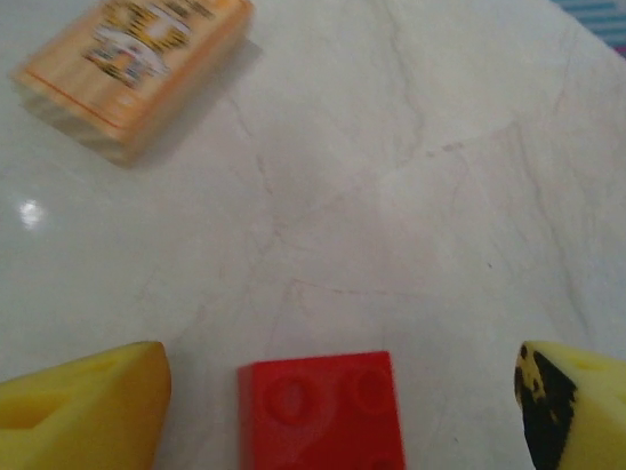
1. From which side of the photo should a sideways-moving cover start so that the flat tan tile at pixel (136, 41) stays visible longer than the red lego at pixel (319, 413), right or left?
right
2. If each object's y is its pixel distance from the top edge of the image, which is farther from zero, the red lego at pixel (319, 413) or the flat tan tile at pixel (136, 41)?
the red lego
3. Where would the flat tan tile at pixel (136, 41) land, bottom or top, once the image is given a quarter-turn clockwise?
top
